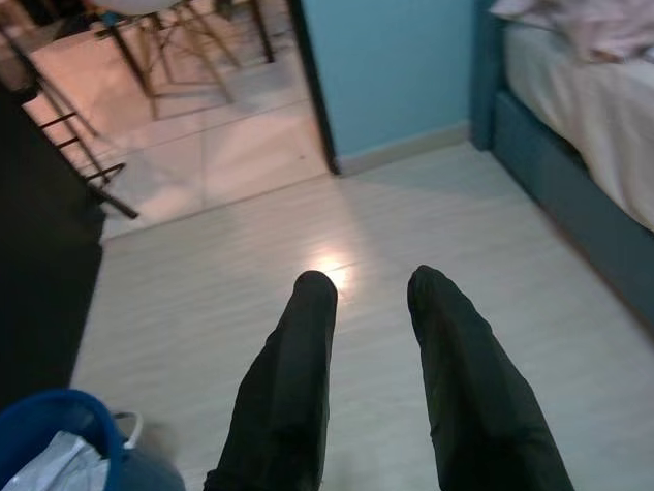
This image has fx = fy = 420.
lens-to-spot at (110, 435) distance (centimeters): 61.2
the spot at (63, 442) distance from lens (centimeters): 69.0
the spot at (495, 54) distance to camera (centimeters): 99.9
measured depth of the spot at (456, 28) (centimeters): 104.1
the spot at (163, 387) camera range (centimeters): 91.5
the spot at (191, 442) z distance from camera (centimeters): 82.8
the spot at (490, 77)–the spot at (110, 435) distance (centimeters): 109.3
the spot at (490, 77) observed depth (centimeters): 104.3
